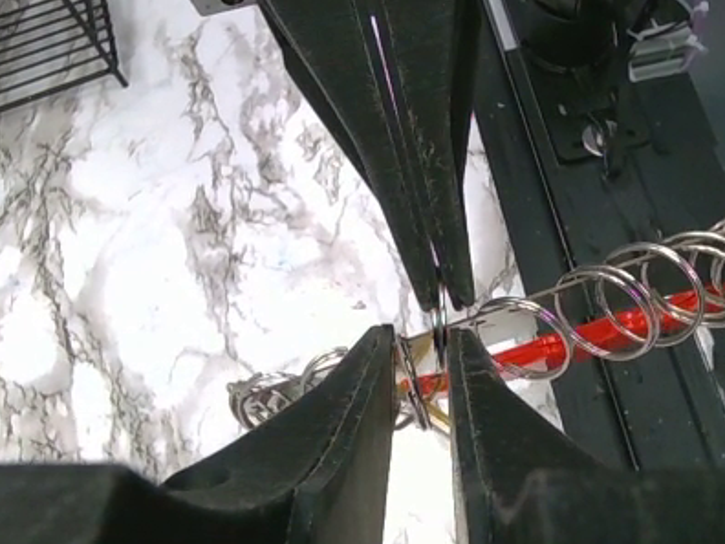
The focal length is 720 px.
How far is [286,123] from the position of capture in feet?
1.799

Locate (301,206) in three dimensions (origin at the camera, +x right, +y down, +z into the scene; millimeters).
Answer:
(-42, -47, 518)

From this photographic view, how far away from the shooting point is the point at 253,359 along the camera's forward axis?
0.479 m

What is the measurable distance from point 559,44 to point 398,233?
0.400 metres

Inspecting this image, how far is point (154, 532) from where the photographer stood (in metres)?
0.042

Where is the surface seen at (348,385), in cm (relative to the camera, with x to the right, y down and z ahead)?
(-0.2, 1.7, 11.1)

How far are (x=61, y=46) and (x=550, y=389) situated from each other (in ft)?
1.557

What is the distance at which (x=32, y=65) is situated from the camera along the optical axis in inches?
23.72

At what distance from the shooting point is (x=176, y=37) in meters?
0.598

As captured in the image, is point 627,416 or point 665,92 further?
point 665,92

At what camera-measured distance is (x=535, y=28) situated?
500mm

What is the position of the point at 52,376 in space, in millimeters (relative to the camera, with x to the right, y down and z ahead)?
(-202, 68, 498)

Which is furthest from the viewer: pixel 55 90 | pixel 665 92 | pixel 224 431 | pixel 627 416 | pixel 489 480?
pixel 55 90

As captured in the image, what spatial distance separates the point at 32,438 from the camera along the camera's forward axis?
1.585 feet

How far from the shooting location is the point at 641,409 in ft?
1.396

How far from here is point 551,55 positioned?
50.6 cm

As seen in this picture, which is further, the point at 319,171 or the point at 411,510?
the point at 319,171

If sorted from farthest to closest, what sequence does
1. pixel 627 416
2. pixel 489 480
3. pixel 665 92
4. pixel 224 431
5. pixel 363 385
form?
pixel 665 92
pixel 224 431
pixel 627 416
pixel 363 385
pixel 489 480

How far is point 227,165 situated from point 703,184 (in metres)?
0.342

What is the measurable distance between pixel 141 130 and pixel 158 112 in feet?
0.063

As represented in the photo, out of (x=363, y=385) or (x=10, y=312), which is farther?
(x=10, y=312)

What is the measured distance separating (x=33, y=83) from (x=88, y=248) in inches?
6.42

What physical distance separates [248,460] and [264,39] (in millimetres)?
546
